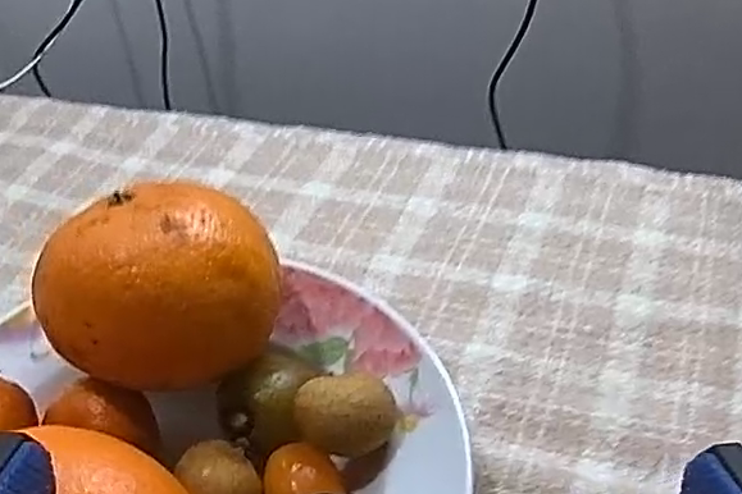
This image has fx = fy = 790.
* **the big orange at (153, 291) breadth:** 7.2 cm.
